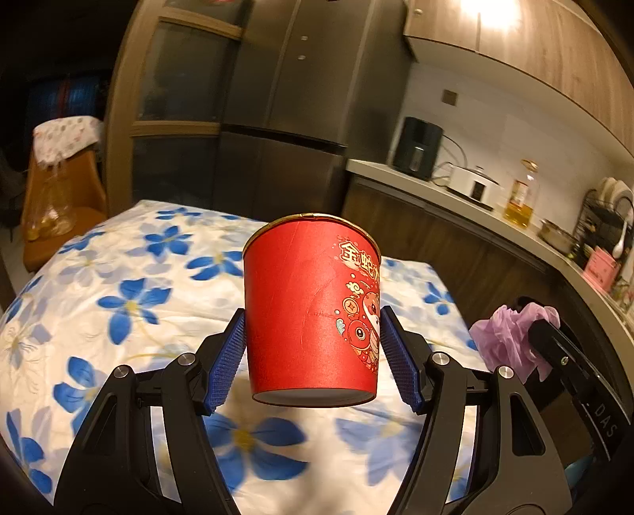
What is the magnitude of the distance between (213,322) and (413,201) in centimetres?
82.0

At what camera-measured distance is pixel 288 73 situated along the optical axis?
31.28 inches

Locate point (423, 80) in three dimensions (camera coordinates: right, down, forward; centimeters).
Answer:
(65.4, -103.0, 106.5)

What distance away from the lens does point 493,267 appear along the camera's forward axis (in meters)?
0.731

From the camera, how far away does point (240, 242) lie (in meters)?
0.417

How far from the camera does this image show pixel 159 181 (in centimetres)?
100.3

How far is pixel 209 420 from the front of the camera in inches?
5.90

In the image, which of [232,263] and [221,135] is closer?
[232,263]

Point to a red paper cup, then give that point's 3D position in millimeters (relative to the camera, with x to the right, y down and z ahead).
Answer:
(313,313), at (0, 22, 86)

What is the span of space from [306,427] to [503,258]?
902mm

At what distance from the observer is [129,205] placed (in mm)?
886

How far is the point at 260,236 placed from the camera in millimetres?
122

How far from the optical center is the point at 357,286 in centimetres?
10.0

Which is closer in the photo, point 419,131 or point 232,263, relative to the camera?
point 232,263

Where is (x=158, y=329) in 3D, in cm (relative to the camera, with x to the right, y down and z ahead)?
(-16.5, 8.2, 20.9)

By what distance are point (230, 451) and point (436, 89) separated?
5.408 feet

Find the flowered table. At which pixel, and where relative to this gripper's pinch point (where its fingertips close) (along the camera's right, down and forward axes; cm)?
[119, 301], offset (-23.0, 2.3, 8.1)

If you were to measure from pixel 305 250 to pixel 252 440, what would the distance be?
0.546ft

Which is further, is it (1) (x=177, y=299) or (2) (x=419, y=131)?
(2) (x=419, y=131)
